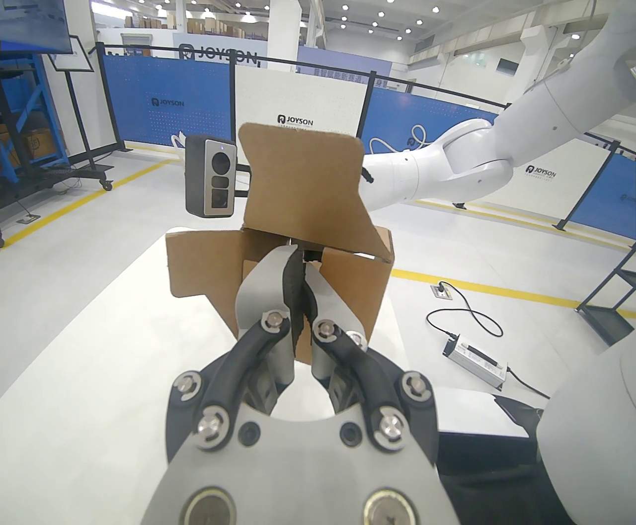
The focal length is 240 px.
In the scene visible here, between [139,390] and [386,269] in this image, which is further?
[139,390]

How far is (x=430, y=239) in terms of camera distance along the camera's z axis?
86.40 inches

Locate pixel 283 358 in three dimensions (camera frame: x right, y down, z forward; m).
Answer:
(-0.008, 0.034, 0.089)

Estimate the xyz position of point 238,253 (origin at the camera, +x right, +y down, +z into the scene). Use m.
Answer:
(-0.035, -0.007, 0.127)

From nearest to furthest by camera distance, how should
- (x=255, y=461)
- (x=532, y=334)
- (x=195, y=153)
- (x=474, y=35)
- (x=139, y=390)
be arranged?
(x=255, y=461) → (x=195, y=153) → (x=139, y=390) → (x=532, y=334) → (x=474, y=35)

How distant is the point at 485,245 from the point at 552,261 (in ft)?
2.27

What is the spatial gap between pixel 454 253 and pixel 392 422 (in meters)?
2.37

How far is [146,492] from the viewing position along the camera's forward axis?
23.9cm

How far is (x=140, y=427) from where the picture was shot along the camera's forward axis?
0.29m

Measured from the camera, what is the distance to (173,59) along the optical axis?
2.35 metres

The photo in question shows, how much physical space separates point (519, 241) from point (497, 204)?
0.84m

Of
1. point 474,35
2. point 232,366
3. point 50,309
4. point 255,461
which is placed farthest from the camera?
point 474,35

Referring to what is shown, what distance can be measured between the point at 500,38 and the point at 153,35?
5.41 m

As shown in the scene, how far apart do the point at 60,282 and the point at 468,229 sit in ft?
10.97

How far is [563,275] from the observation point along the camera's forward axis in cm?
199.2

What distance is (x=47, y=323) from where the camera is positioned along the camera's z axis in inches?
39.05

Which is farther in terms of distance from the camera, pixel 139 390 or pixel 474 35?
pixel 474 35

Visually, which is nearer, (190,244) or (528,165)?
(190,244)

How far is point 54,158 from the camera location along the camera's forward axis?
2143 mm

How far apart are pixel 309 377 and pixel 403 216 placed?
8.262ft

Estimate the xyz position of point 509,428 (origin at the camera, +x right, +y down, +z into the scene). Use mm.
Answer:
(542, 427, 580)

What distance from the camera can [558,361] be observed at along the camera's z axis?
1.23 m

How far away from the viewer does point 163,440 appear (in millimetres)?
282
